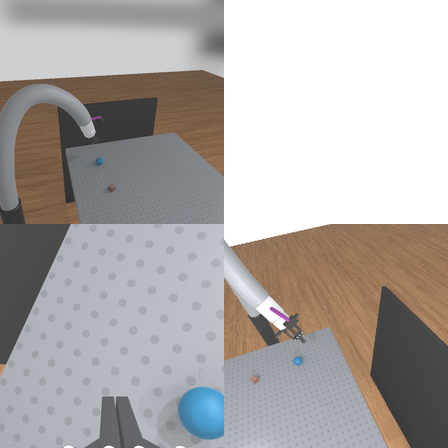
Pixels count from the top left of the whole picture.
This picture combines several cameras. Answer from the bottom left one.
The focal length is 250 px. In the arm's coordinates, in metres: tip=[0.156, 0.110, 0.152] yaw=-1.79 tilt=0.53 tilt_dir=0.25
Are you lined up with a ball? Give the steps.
Ball: at (205, 413)
Where the gripper would land: (135, 396)
Error right in the picture ≈ 0.054 m
Error up in the picture ≈ -0.008 m
Picture right, in the arm's axes = (cos(yaw), sin(yaw)) = (cos(-1.79), sin(-1.79)) = (-0.217, -0.976)
Picture up, in the arm's axes = (-sin(yaw), cos(yaw)) = (0.976, -0.217)
Move = error right × picture right + error up × picture up = 0.054 × (-0.217, -0.976) + (-0.008) × (0.976, -0.217) = (-0.020, -0.051) m
Goal = tip + move = (0.156, 0.110) + (-0.020, -0.051) = (0.136, 0.059) m
Length of the move = √((-0.020)² + (-0.051)²) = 0.055 m
Lined up (within 0.02 m)? 0.055 ≥ 0.02, so no
